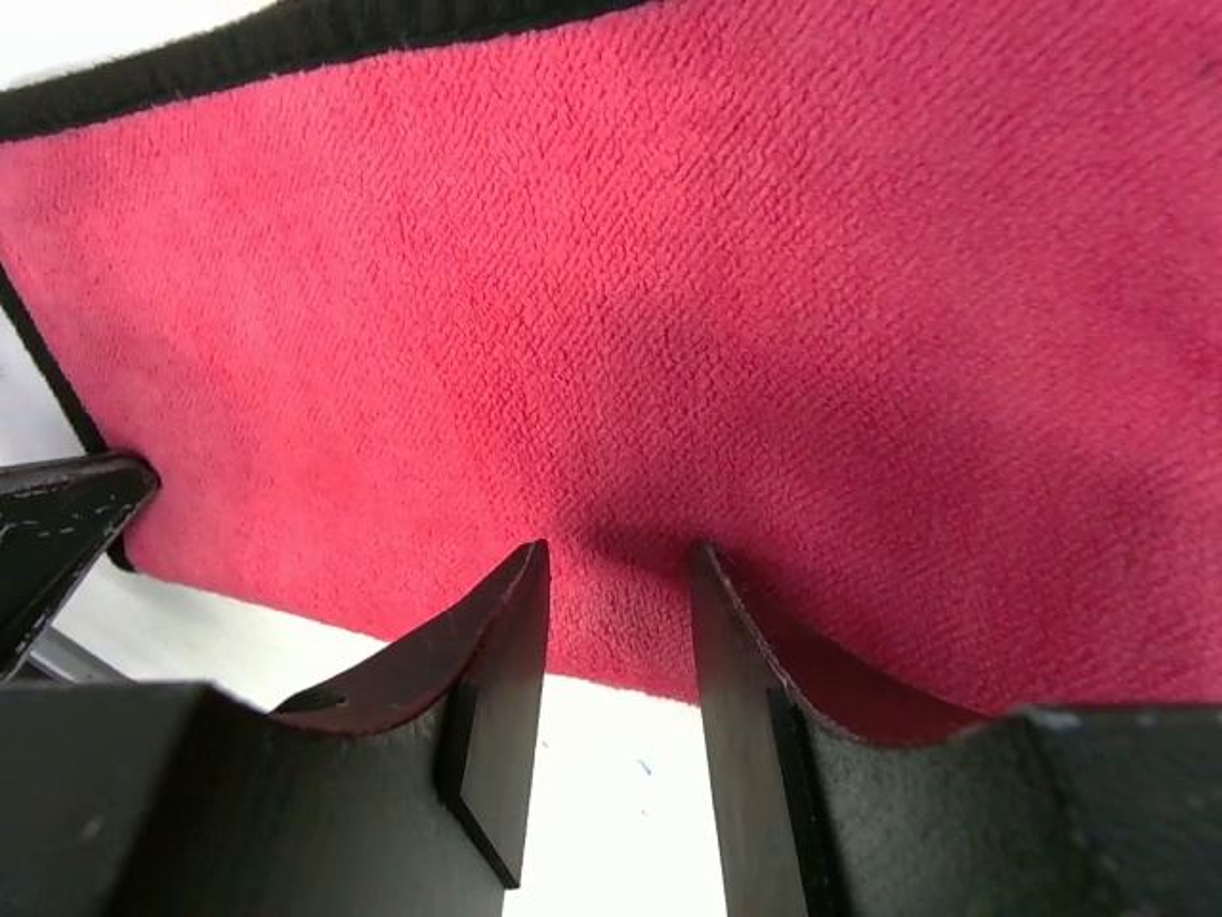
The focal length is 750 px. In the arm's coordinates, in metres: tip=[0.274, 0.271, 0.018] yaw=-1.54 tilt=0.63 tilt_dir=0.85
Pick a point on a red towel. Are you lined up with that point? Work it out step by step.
Red towel: pixel (833, 291)
Spot straight below the gripper: (641, 537)
Gap right in the image: about 0.034 m
Gap up in the image: about 0.056 m
Image right, in the arm's axes = (cos(yaw), sin(yaw)) = (cos(-1.54), sin(-1.54)) = (0.031, -1.000)
Image up, in the arm's axes = (-sin(yaw), cos(yaw)) = (1.000, 0.031)
Move = gap right * image right + gap up * image up = 0.034 * (0.031, -1.000) + 0.056 * (1.000, 0.031) = (0.057, -0.032) m
New position = tip + move = (0.274, 0.271) + (0.057, -0.032) = (0.331, 0.239) m
Distance to move = sqrt(0.057^2 + (-0.032)^2) = 0.065 m
Lined up (within 0.02 m)? 0.065 >= 0.02, so no
